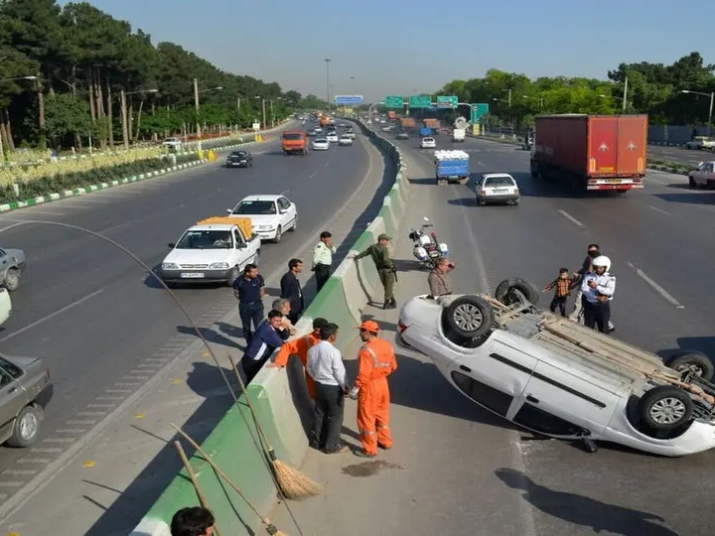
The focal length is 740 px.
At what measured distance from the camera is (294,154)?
67100mm

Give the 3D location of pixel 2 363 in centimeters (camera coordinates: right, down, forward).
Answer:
(-393, 106, 850)

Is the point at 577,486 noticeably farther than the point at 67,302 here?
No

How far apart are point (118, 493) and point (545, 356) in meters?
4.48

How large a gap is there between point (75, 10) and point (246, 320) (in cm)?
7940

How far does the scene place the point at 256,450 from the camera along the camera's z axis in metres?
6.52

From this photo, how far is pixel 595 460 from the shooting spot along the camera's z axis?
7.58m

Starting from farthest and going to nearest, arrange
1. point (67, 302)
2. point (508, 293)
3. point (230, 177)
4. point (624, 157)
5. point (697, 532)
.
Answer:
point (230, 177) > point (624, 157) > point (67, 302) > point (508, 293) > point (697, 532)

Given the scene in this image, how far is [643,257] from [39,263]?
15312 millimetres

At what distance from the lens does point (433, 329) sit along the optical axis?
8447 mm

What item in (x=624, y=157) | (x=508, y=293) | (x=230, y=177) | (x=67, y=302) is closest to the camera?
(x=508, y=293)

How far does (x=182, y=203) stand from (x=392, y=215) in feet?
41.4

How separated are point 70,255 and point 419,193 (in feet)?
59.8

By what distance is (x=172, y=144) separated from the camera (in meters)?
72.2

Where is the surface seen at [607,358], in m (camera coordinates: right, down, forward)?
(2.78, 1.01, 8.13)

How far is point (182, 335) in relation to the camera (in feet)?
41.6

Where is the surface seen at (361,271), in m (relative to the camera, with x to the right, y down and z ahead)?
(0.09, 0.07, 14.51)

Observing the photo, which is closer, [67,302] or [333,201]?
[67,302]

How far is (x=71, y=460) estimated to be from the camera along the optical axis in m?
8.23

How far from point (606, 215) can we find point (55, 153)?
53.9m

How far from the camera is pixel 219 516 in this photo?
552 cm

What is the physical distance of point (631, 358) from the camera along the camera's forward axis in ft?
27.3

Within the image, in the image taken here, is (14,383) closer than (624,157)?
Yes
